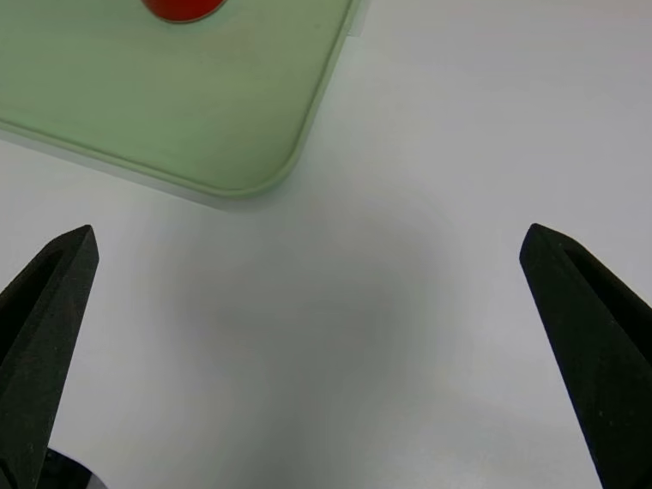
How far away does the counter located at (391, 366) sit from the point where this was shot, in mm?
256
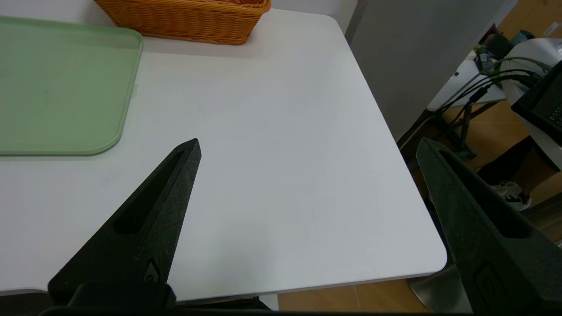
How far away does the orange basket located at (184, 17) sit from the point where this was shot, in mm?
462
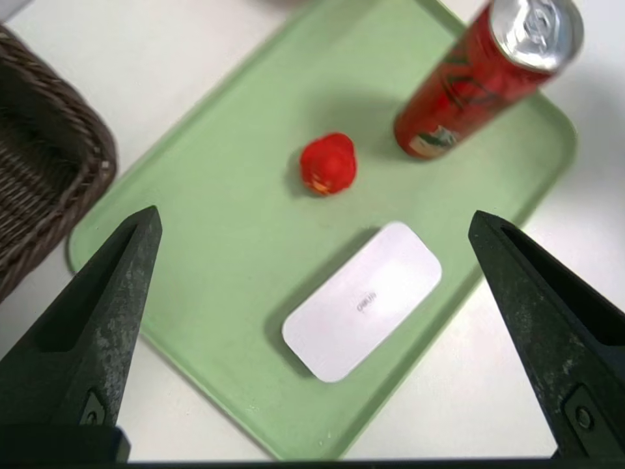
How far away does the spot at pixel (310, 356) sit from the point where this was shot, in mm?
306
